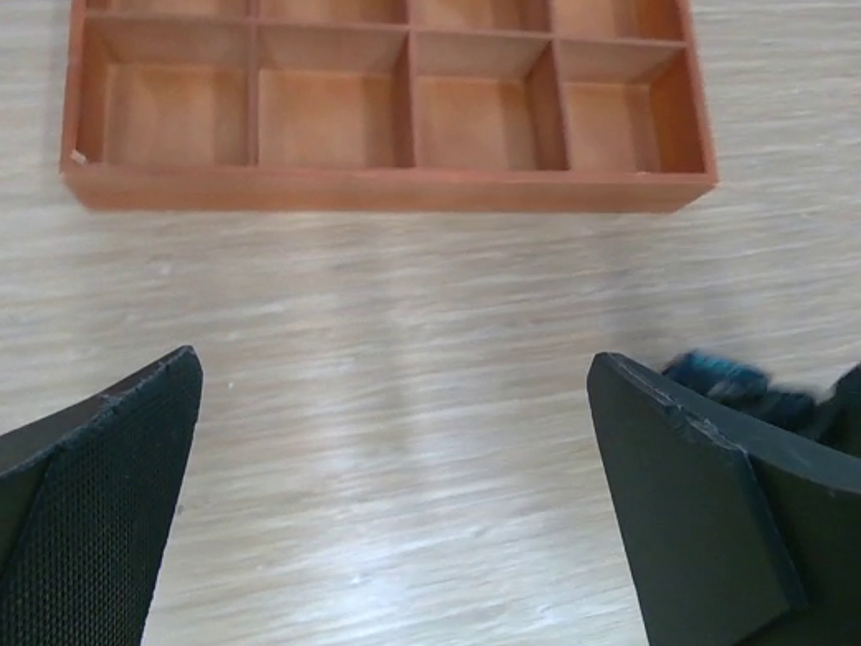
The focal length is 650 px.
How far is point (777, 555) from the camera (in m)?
0.08
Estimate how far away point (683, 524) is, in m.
0.10
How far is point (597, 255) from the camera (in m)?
0.39
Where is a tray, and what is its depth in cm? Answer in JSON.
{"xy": [286, 48], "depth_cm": 35.9}
